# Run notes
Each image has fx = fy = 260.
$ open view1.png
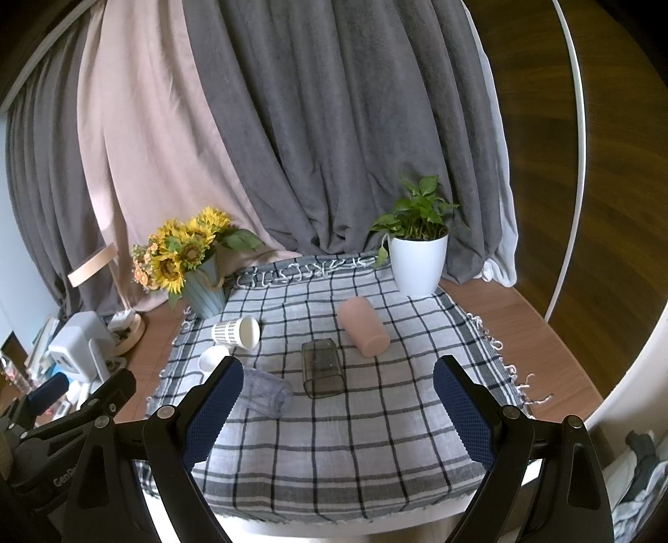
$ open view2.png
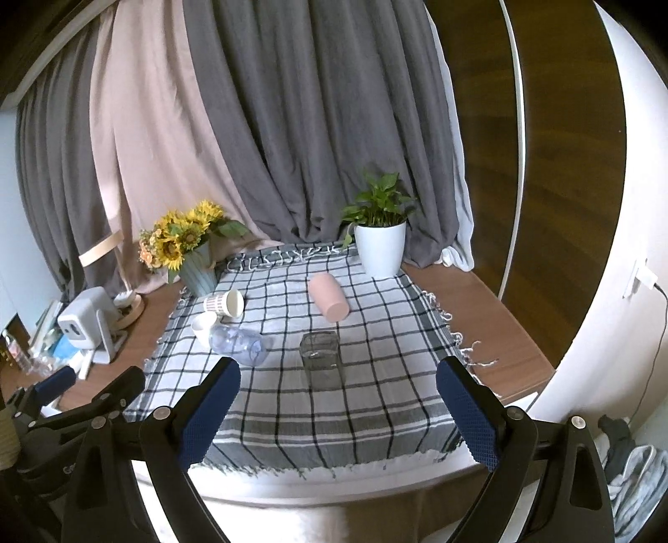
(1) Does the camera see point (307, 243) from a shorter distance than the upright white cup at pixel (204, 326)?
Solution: nope
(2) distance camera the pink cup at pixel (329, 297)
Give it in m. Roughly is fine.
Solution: About 0.57 metres from the camera.
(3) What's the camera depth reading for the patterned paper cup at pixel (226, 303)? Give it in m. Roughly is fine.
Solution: Looks like 0.59 metres.
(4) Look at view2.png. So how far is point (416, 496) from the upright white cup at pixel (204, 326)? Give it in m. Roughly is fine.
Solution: Estimated: 0.90 metres.
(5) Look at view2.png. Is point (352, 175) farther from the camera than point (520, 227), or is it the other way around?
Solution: That would be point (352, 175).
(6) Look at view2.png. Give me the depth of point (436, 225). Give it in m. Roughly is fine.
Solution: About 0.66 metres.
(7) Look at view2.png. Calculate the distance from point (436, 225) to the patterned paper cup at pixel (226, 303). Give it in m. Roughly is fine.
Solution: Just about 0.59 metres.
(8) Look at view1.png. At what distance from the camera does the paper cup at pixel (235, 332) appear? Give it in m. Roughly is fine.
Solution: Around 0.50 metres.
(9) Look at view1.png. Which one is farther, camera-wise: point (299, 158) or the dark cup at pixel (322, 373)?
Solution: My answer is point (299, 158).
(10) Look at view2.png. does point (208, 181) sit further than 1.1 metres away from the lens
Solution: nope
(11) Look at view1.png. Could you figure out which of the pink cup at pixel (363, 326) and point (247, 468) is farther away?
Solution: The farther one is the pink cup at pixel (363, 326).
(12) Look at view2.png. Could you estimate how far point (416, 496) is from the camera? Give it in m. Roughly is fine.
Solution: Point (416, 496) sits about 0.67 metres away.
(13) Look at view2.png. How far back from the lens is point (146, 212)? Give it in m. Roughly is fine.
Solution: Roughly 0.67 metres.
